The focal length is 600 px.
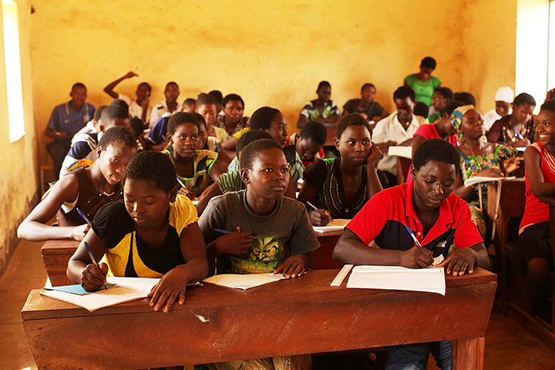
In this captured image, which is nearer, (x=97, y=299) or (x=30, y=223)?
(x=97, y=299)

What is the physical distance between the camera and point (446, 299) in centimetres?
200

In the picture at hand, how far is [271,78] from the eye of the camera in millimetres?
9695

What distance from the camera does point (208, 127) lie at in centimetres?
573

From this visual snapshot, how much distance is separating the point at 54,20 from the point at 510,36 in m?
6.58

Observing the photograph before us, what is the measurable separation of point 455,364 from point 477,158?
2338 mm

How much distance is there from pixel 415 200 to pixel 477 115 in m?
2.11

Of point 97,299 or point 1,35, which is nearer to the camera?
point 97,299

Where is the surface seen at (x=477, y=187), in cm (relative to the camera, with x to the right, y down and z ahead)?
(136, 2, 409)

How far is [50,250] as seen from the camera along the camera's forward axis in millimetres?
2600

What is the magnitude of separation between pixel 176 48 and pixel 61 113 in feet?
6.64

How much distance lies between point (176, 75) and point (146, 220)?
7575 mm

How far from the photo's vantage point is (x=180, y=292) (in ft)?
6.19

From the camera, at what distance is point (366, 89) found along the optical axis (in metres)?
9.50

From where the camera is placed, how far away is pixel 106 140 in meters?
3.04

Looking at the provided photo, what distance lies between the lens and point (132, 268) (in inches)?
87.8

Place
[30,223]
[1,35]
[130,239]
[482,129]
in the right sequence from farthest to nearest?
1. [1,35]
2. [482,129]
3. [30,223]
4. [130,239]

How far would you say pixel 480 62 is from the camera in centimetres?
941

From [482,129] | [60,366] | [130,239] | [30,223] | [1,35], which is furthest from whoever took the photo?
[1,35]

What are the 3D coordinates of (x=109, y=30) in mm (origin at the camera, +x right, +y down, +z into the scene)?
(-2555, -2345, 9117)

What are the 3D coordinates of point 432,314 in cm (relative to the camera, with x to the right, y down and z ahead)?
(52, 43, 200)

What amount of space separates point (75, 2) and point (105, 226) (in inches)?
305

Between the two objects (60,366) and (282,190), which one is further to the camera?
(282,190)
